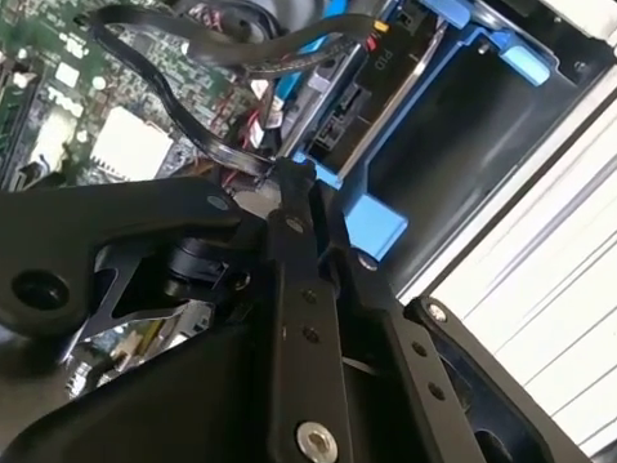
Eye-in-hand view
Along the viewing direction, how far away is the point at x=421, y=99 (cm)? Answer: 30.5cm
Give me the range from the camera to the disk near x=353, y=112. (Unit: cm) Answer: 18.7cm
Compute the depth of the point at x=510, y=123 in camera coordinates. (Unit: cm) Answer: 20.7cm
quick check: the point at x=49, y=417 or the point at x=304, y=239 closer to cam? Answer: The point at x=49, y=417
